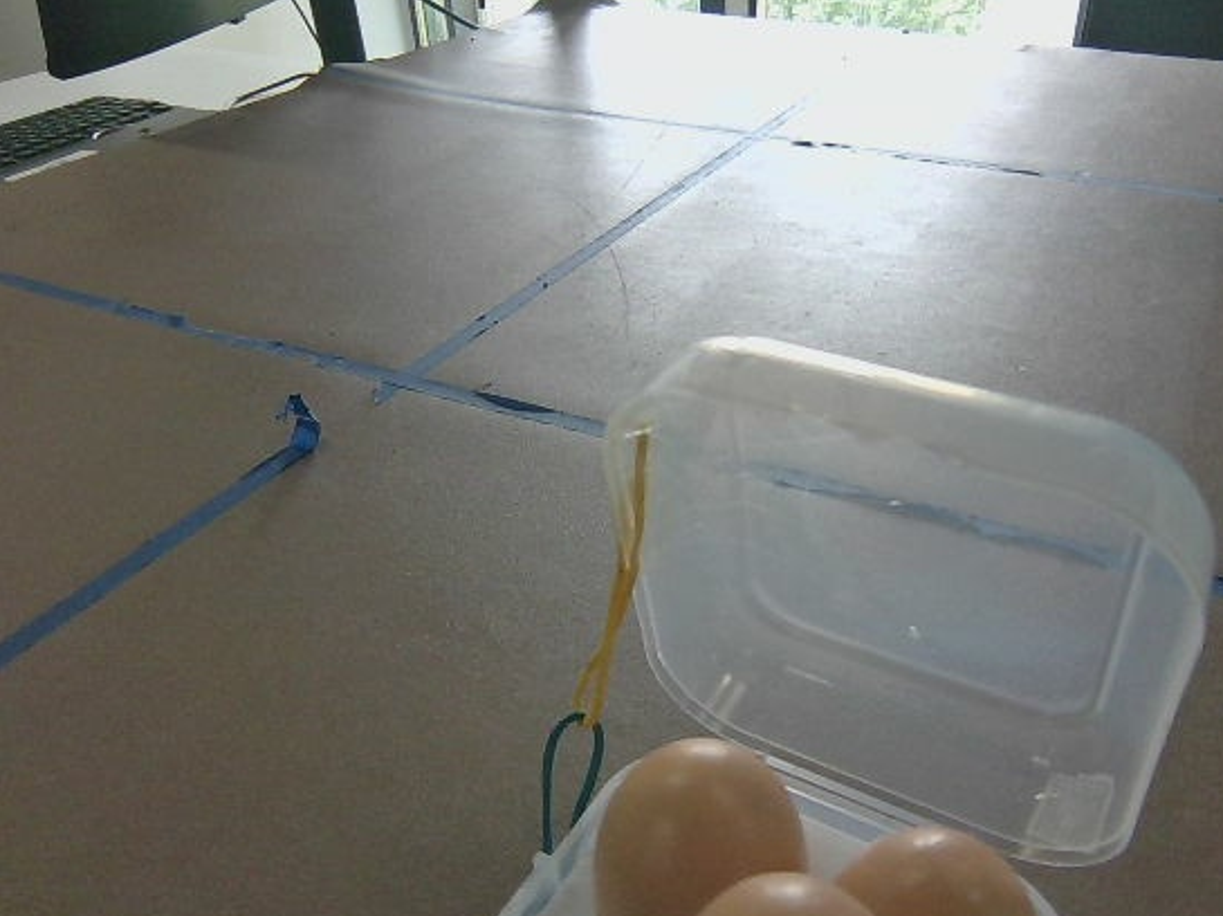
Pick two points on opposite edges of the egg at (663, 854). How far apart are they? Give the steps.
Physical size ≈ 4.2 cm
Opposite edges: (595, 904), (776, 775)
Size in pixels = √((776 - 595)² + (904 - 775)²) = 222 px
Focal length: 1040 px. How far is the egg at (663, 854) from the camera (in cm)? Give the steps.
Distance = focal length × physical size / size in pixels = 1040 × 4.2 / 222 = 19.7 cm
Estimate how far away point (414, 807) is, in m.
0.27
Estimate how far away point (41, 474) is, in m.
0.40
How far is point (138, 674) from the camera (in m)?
0.31
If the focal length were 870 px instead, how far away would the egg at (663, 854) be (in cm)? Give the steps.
Distance = focal length × physical size / size in pixels = 870 × 4.2 / 222 = 16.5 cm
